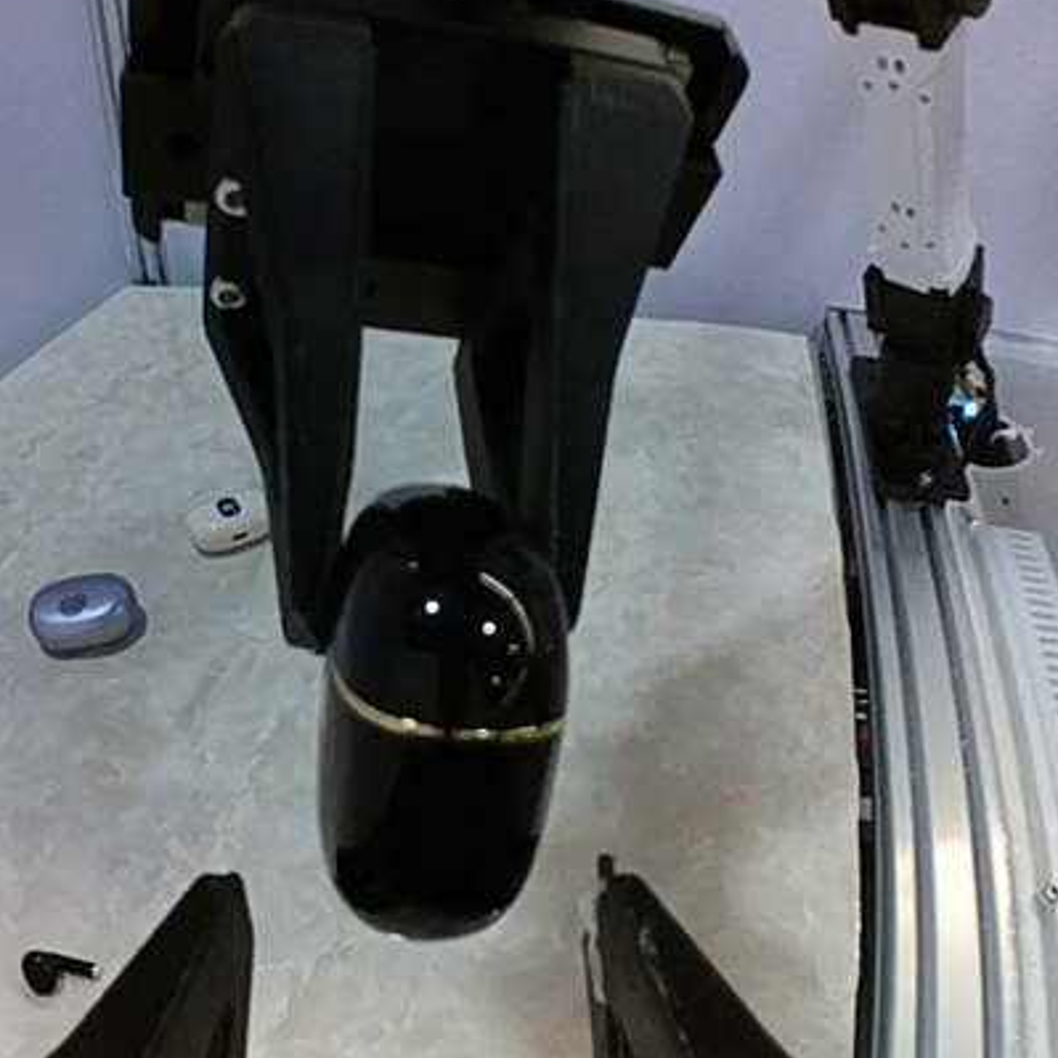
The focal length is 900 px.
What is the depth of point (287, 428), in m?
0.103
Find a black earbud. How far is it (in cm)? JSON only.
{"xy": [41, 969], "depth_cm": 30.3}
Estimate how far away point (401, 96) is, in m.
0.124
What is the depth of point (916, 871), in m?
0.318
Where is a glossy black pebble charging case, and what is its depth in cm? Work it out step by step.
Pixel: (449, 653)
Endpoints: (325, 706), (561, 721)
Apparent size = sqrt((561 - 325)**2 + (721 - 706)**2) = 236 px
Real size ~ 2.1 cm
Depth = focal length * real size / apparent size = 900 * 2.1 / 236 = 8.0 cm
